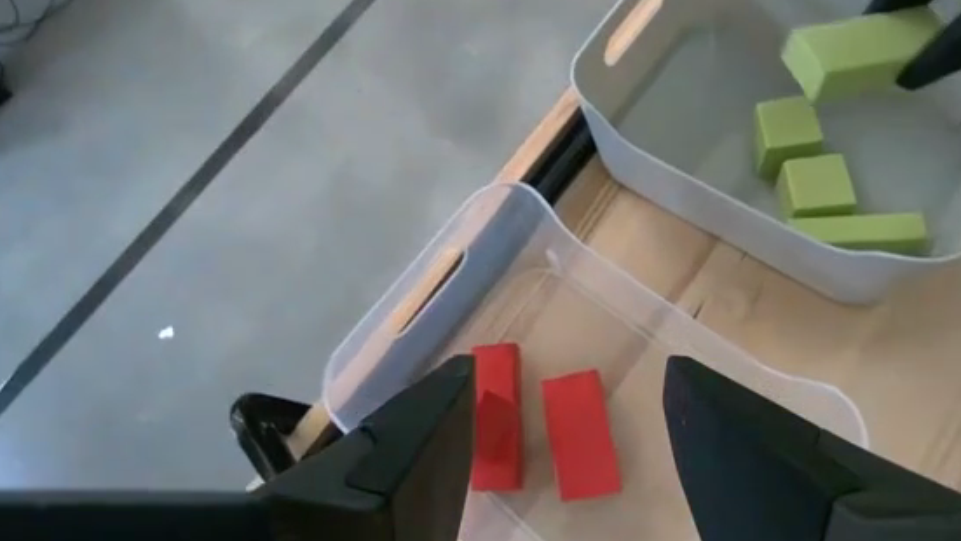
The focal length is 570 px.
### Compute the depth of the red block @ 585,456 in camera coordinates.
279 mm

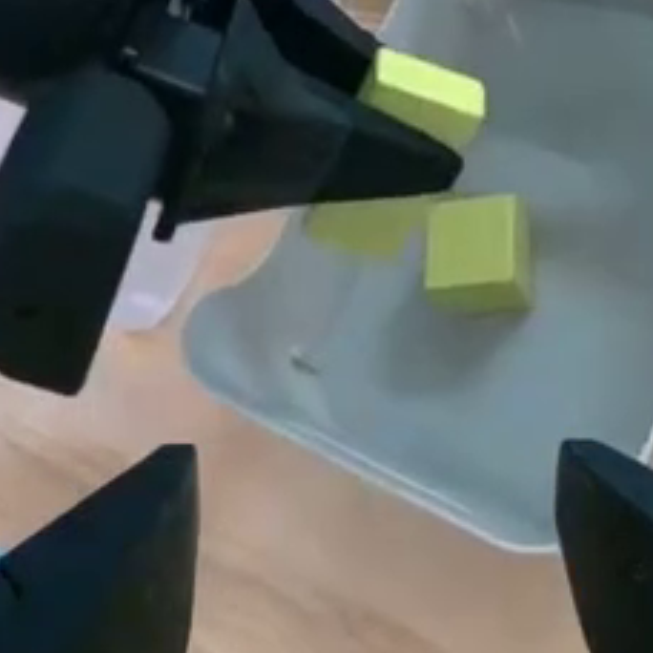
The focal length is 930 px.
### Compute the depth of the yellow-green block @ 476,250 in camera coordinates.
307 mm

